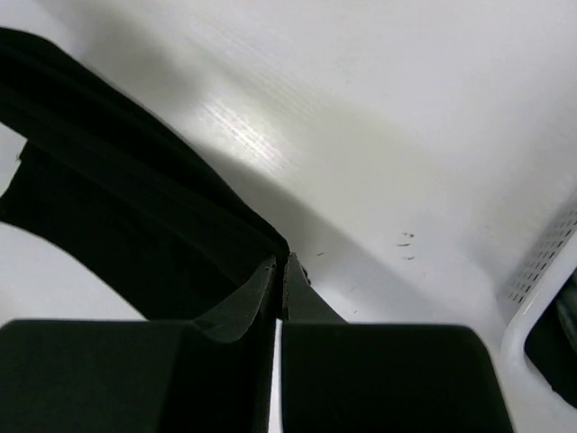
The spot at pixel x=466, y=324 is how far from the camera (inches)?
13.5 inches, roughly.
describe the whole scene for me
Black fabric stretches from the upper left toward the gripper's dark fingers at the bottom, over a pale, shiny surface. A white slotted container with something dark in it is partly visible on the right. There are a few small dark marks on the surface between them.
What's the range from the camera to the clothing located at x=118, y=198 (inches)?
Around 13.0 inches.
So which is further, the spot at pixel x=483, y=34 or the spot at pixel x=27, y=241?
Probably the spot at pixel x=27, y=241.
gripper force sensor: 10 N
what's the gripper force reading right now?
10 N
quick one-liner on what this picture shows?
A dark gripper is at a piece of black fabric on a white surface, with part of a white slotted container at the right.
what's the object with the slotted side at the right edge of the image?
a white plastic basket or bin
